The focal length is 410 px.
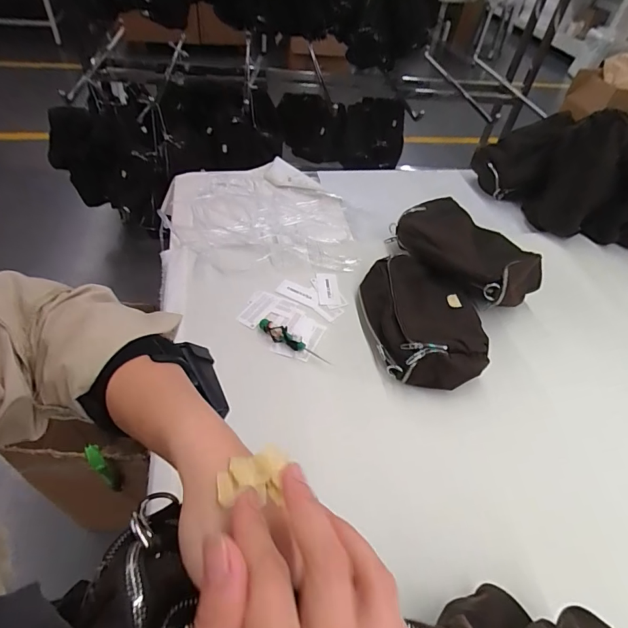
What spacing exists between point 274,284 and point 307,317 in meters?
0.101

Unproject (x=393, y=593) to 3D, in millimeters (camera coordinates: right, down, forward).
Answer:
(32, 114, 165)

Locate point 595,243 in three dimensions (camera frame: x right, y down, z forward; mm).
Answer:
(669, -169, 966)

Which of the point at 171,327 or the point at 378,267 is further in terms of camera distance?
the point at 378,267

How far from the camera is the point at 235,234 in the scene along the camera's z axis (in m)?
0.849

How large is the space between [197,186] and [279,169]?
0.777 ft

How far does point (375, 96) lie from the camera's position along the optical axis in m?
2.189

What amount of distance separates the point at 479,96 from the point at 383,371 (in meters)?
2.222

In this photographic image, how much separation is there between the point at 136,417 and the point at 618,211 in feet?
3.514

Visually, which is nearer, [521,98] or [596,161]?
[596,161]

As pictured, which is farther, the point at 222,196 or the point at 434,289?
the point at 222,196

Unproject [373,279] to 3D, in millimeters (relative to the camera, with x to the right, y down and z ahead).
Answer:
(111, -65, 756)

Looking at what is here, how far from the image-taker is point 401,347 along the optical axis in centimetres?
62.3

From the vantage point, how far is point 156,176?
1736 mm

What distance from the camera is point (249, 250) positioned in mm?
814

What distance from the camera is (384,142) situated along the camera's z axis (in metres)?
2.278

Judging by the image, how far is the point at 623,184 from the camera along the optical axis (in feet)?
2.902

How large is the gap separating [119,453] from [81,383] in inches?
25.07

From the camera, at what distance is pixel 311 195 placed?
1.010 meters

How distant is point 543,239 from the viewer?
945mm

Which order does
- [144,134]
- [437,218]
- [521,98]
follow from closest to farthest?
[437,218] → [144,134] → [521,98]

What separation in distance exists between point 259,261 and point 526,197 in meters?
0.723

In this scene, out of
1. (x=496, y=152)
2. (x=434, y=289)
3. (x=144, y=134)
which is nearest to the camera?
(x=434, y=289)
